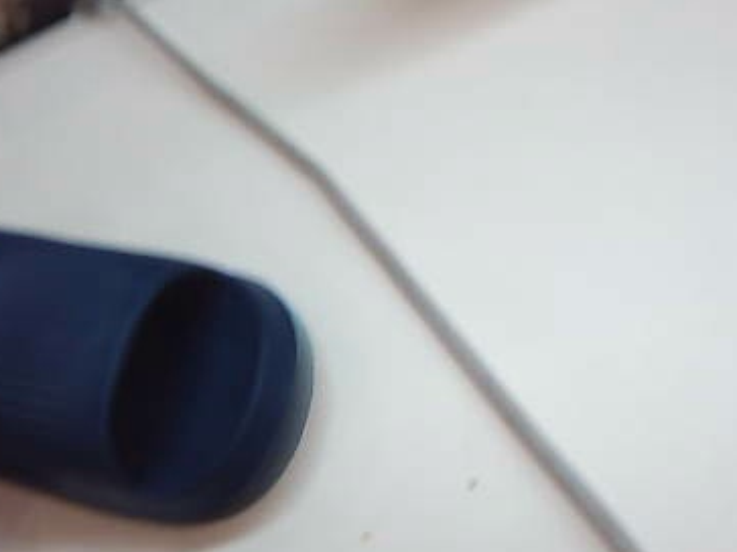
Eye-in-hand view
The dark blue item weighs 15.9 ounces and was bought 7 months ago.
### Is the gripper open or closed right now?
I can't tell, because no gripper is clearly visible in the photo.

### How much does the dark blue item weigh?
15.9 ounces

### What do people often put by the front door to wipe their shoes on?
A doormat

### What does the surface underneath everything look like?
It is a plain, whitish surface.

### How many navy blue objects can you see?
There is one navy blue object.

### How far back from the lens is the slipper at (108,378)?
0.337 metres.

